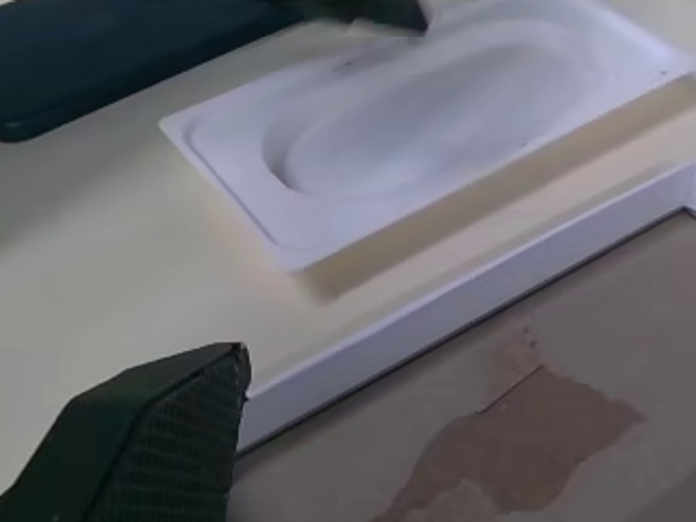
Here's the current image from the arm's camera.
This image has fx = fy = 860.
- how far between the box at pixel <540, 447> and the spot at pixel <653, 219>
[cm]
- I get 8.2 centimeters.
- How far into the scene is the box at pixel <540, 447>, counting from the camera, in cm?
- Estimated at 19.4 centimeters.
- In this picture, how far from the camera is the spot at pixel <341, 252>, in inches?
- The spot at pixel <341, 252> sits about 9.8 inches away.
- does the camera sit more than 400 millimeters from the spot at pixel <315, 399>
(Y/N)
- N.
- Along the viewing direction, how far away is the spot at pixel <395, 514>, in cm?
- About 18.9 centimeters.
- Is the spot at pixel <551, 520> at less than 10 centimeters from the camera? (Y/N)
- N.
